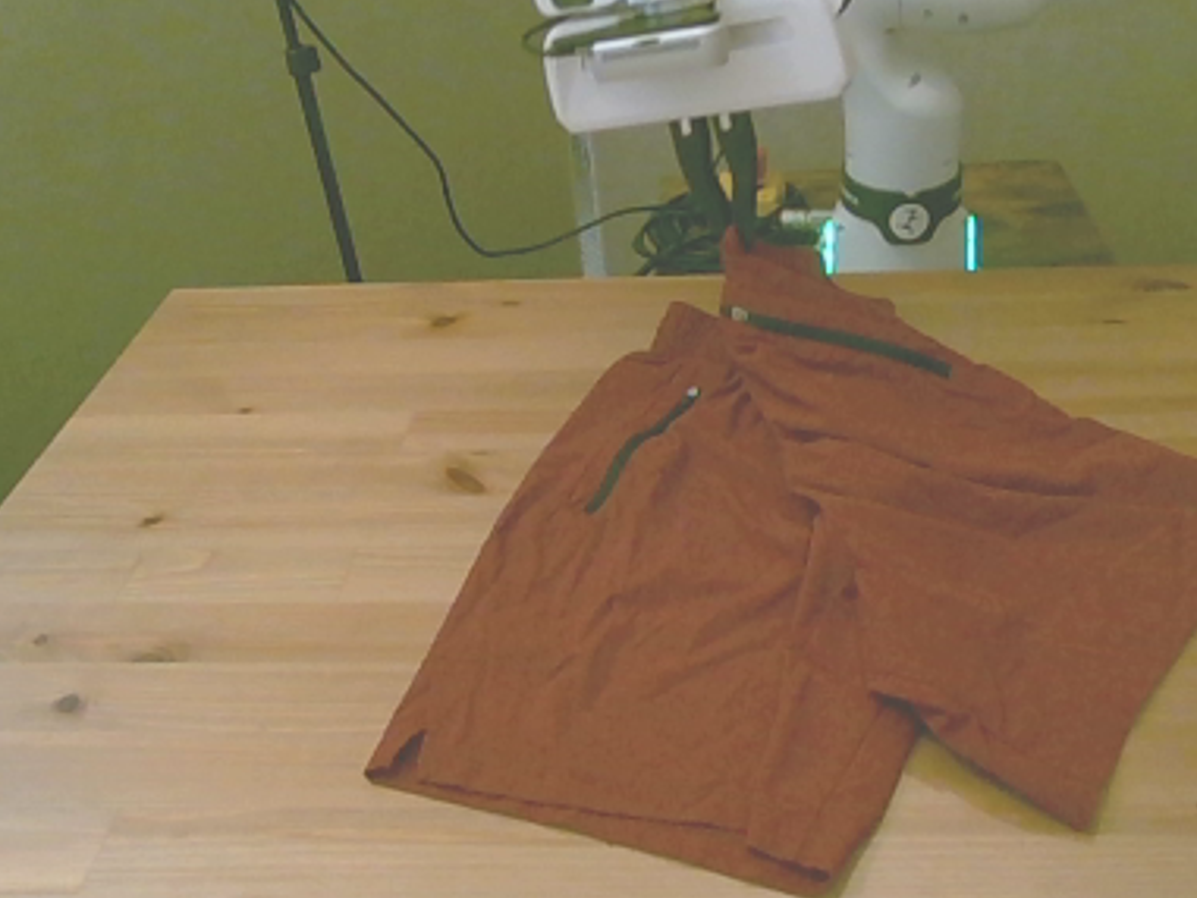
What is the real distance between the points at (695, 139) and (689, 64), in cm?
5.2
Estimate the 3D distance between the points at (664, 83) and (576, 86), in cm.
6.1
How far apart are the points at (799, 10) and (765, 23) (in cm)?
2.4
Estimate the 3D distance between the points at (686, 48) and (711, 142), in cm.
6.4
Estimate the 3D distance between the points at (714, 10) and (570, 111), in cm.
12.4
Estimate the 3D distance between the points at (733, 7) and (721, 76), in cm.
4.4
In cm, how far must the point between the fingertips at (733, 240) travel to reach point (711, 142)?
7.5
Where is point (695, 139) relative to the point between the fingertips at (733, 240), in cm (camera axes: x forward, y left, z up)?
-4.2, 2.5, 6.1
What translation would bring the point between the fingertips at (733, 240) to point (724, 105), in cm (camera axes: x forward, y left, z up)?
-6.5, 0.7, 7.9
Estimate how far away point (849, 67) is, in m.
0.748
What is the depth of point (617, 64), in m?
0.781
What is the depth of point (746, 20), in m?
0.745
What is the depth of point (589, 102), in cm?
80.0
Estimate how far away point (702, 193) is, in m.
0.818
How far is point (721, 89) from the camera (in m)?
0.769
